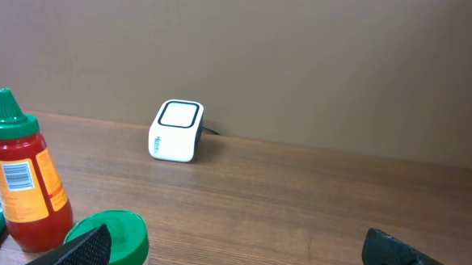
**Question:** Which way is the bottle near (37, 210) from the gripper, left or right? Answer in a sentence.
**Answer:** I'd say left.

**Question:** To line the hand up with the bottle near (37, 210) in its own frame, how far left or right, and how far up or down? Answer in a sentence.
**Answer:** Shift 210 mm left and 105 mm down.

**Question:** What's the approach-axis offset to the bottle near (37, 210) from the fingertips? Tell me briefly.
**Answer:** 146 mm.

